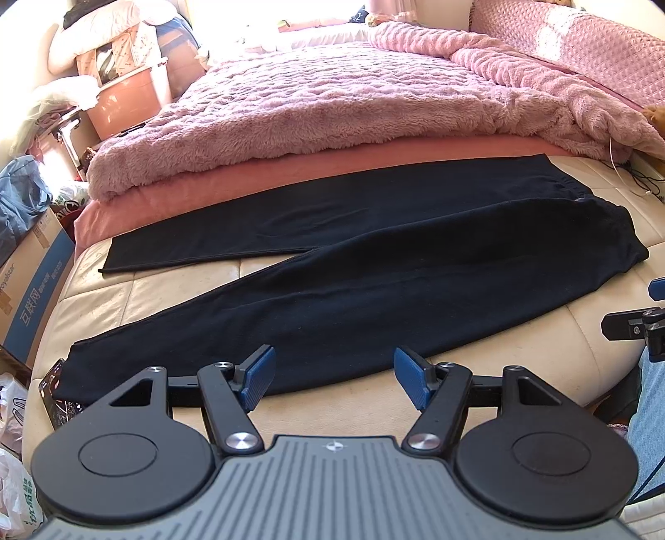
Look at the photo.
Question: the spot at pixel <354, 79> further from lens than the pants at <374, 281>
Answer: yes

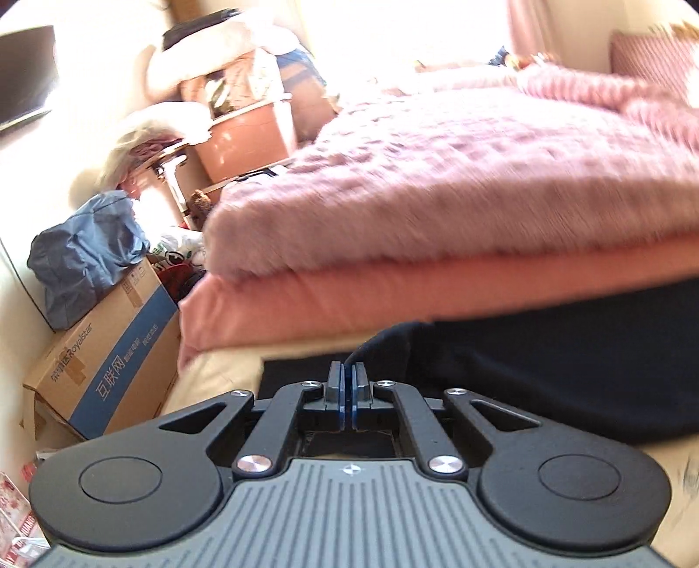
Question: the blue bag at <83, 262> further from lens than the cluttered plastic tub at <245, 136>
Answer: no

